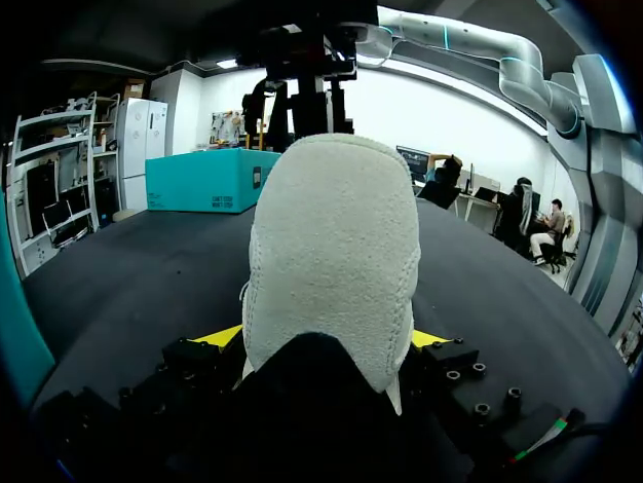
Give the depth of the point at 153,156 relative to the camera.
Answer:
2.215 meters
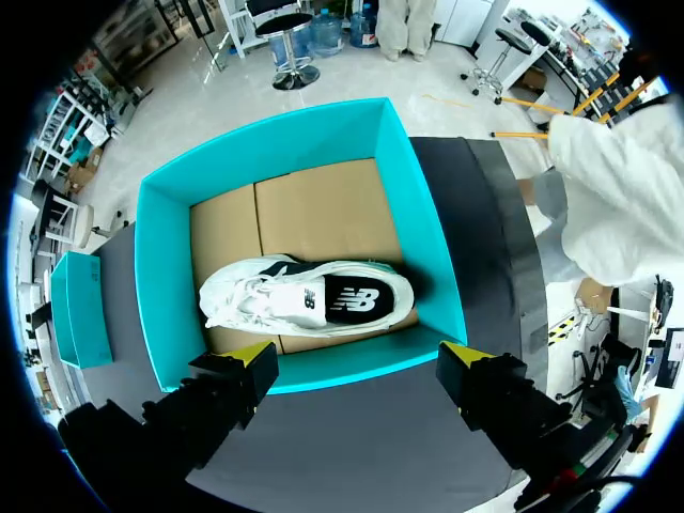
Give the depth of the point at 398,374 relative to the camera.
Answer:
0.320 meters
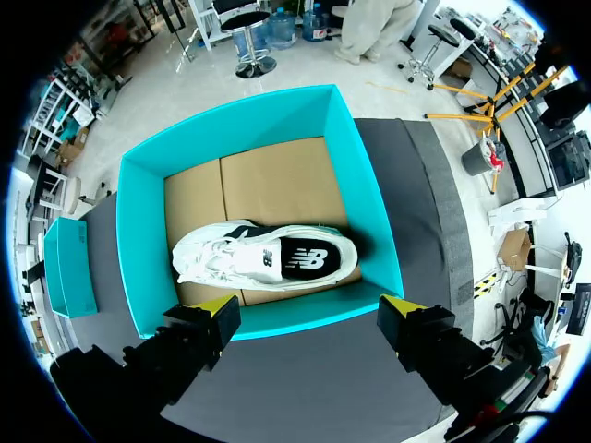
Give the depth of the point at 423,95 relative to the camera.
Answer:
1.324 meters
